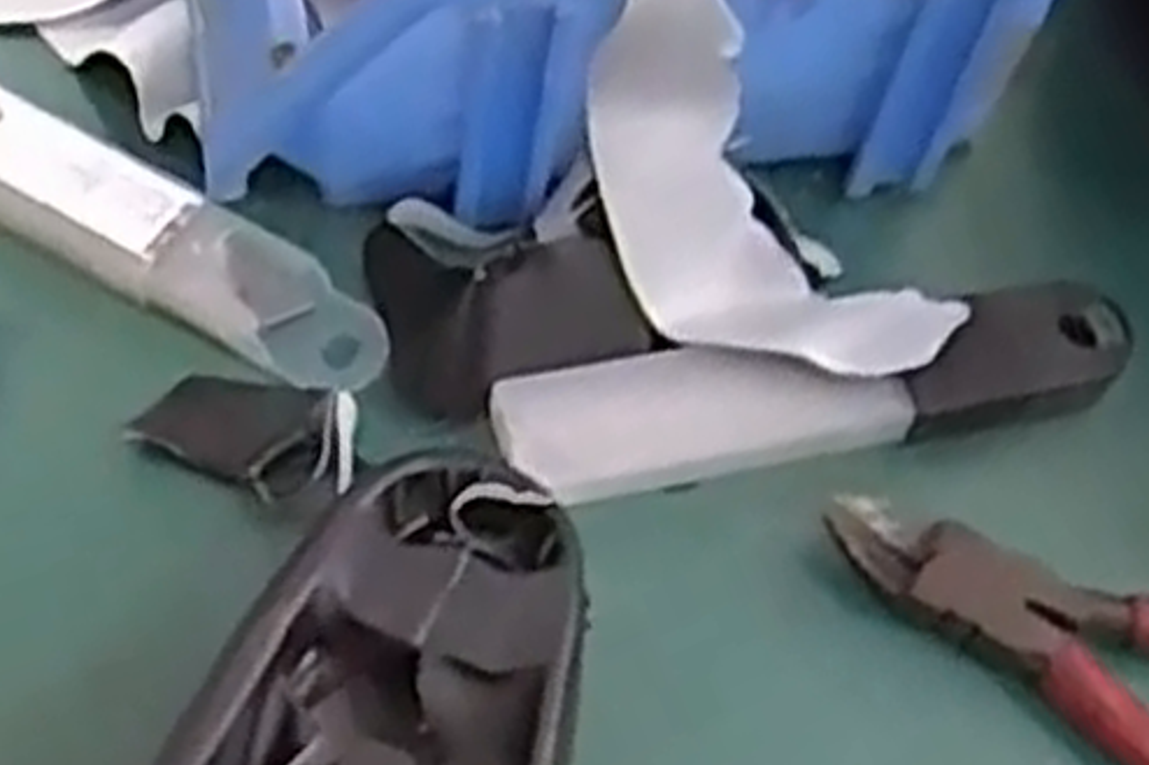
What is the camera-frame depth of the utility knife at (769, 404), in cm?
35.7
